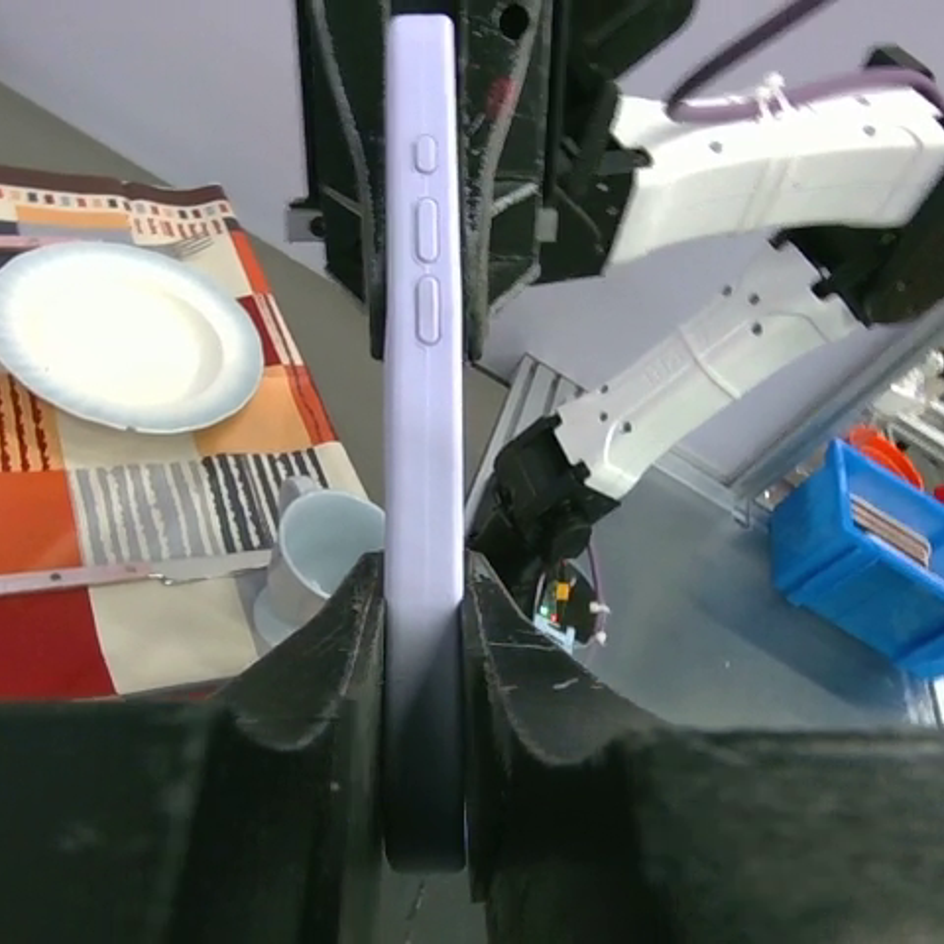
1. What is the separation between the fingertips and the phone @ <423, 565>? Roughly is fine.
4 cm
